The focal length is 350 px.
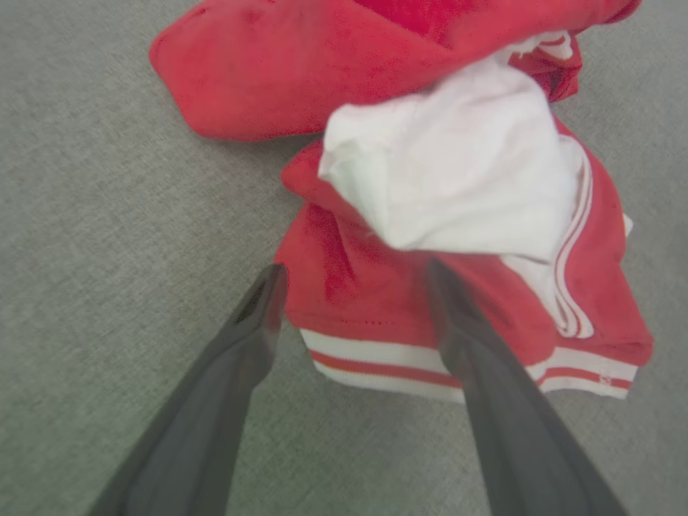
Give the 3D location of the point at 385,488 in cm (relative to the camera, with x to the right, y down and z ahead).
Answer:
(1.4, 7.7, 11.7)

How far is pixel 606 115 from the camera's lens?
191mm

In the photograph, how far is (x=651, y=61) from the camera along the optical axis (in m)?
0.223

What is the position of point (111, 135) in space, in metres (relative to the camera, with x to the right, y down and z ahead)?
(-0.087, -0.046, 0.135)

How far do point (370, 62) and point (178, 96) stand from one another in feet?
0.283

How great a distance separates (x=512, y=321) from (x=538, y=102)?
6.6 centimetres

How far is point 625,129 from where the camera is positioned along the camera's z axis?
19.2 cm

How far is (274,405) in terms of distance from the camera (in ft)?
0.386

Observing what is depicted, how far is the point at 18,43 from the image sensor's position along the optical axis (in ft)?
0.470

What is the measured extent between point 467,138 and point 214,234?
3.60 inches

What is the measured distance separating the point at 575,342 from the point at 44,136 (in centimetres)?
21.4

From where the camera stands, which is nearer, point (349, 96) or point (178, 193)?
point (349, 96)

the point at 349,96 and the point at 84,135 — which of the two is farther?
the point at 84,135

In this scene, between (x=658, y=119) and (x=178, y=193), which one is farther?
(x=658, y=119)

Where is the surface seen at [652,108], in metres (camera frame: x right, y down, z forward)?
(0.202, -0.098, 0.206)

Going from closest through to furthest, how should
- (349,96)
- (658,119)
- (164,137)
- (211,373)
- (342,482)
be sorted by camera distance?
(211,373), (349,96), (342,482), (164,137), (658,119)

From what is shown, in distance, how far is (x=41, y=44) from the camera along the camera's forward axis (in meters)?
0.144

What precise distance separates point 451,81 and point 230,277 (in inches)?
3.74

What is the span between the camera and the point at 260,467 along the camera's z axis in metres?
0.112

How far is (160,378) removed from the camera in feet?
0.374

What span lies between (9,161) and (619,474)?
26.6 cm

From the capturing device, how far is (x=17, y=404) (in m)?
0.106

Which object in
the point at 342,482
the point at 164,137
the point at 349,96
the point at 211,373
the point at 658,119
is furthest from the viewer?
the point at 658,119
